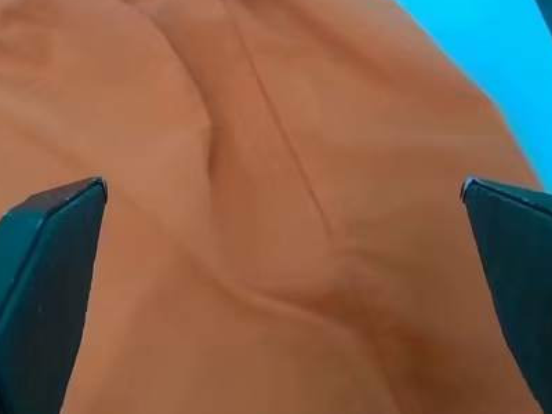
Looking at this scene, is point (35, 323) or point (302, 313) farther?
point (302, 313)

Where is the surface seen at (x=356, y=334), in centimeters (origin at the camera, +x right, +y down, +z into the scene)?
(2.3, 3.6, 16.1)

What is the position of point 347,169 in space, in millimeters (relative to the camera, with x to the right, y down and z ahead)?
(23, -13, 181)

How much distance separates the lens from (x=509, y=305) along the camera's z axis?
0.310 feet

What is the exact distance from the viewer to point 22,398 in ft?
0.22

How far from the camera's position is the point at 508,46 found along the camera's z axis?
0.706 feet

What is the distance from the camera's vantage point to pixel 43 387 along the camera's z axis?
73 mm

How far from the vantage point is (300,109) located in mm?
193

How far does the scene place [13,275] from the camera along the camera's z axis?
0.07 m

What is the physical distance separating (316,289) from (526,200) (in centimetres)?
8.5

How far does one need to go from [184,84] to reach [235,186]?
0.149ft

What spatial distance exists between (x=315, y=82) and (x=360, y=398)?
108mm

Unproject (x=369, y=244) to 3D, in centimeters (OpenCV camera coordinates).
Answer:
(2.8, 1.1, 17.0)

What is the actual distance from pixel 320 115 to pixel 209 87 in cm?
4.3

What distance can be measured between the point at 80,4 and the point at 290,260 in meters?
0.14

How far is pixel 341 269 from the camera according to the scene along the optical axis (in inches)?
6.58

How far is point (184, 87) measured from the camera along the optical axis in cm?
19.7

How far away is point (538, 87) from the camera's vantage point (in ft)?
0.67

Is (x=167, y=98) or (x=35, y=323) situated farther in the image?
(x=167, y=98)

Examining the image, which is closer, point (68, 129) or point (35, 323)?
point (35, 323)

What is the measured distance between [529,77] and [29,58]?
0.19 m
